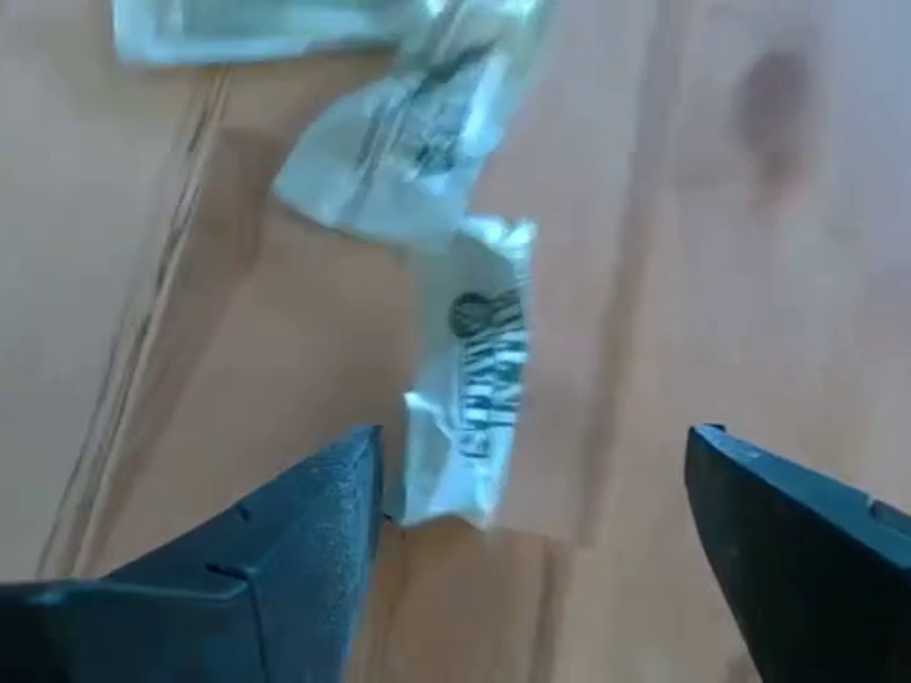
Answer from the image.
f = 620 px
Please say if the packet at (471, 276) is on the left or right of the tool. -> Left, as far as I can tell.
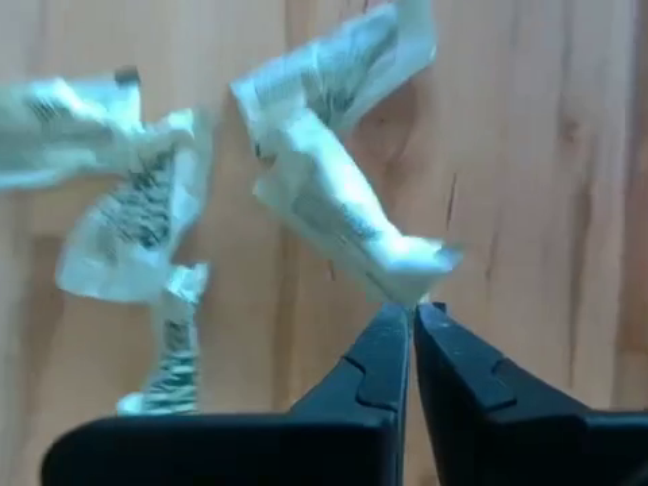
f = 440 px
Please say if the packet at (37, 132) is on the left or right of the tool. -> Left, as far as I can tell.
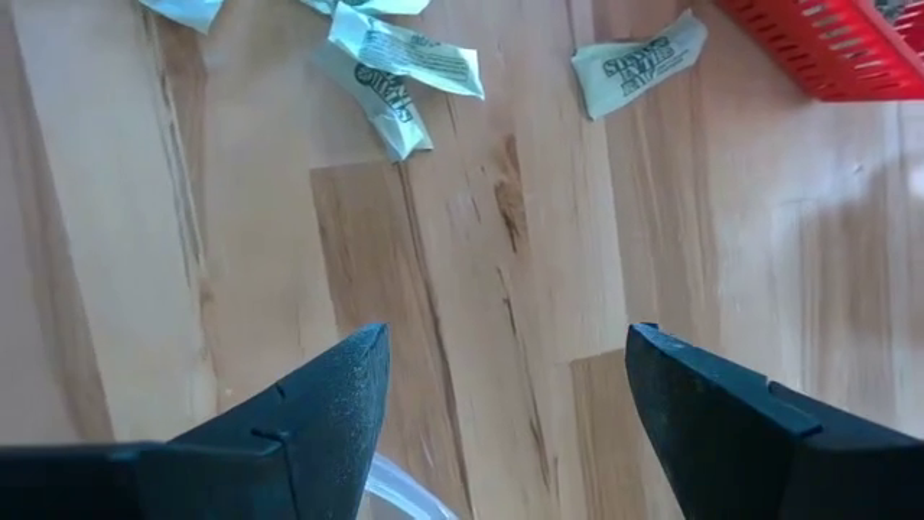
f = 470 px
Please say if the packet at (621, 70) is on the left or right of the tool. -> Right, as far as I can tell.
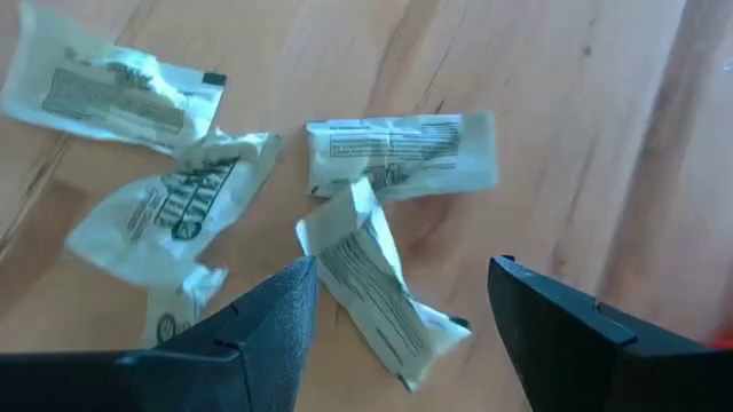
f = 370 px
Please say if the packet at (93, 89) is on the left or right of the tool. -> Left, as far as I can tell.
